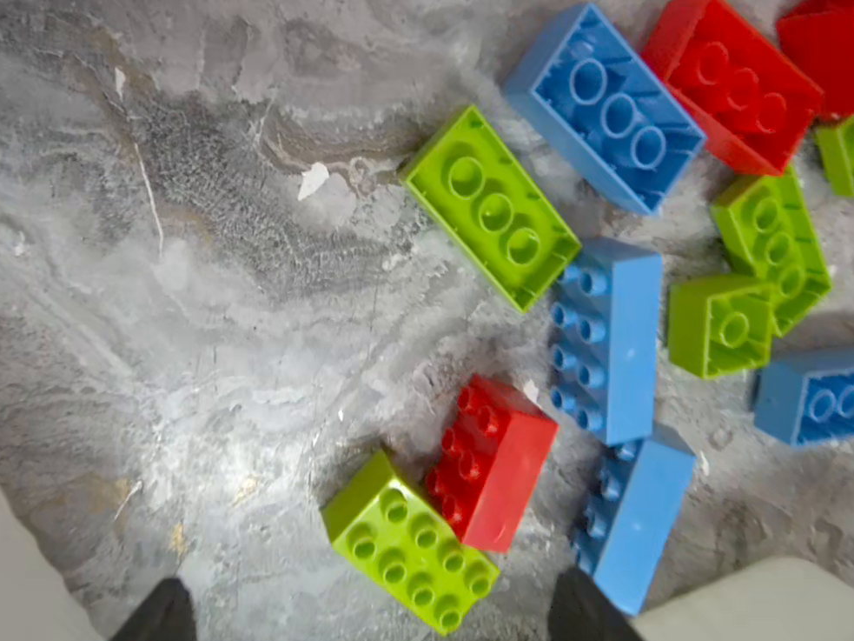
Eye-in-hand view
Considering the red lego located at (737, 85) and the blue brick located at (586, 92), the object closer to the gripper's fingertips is the blue brick.
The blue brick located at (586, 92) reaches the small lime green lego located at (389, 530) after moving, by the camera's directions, 6.4 cm left, 13.9 cm down and 1.5 cm forward.
